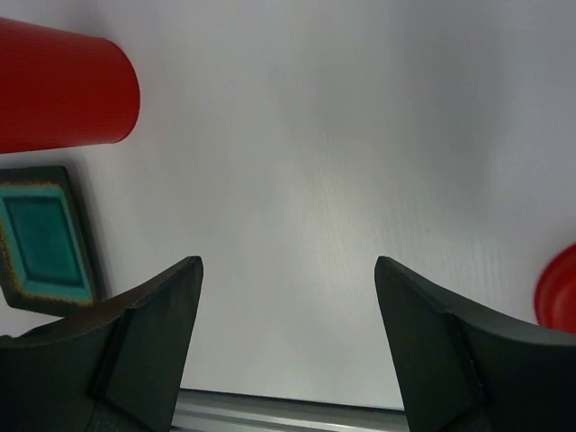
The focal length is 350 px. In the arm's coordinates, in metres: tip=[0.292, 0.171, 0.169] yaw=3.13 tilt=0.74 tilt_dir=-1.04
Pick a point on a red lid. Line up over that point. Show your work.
Red lid: pixel (554, 296)
Spot straight below the gripper: (371, 198)
Gap right in the image ≈ 0.131 m
Gap up in the image ≈ -0.053 m
Image right, in the arm's axes = (cos(yaw), sin(yaw)) = (cos(3.13), sin(3.13)) = (-1.000, 0.012)
Image up, in the arm's axes = (-sin(yaw), cos(yaw)) = (-0.012, -1.000)
Move = gap right × image right + gap up × image up = 0.131 × (-1.000, 0.012) + (-0.053) × (-0.012, -1.000) = (-0.130, 0.055) m
New position = tip + move = (0.292, 0.171) + (-0.130, 0.055) = (0.162, 0.226) m
Length of the move = √((-0.130)² + 0.055²) = 0.141 m
Lined up before the move (within 0.02 m)? 0.141 ≥ 0.02, so no
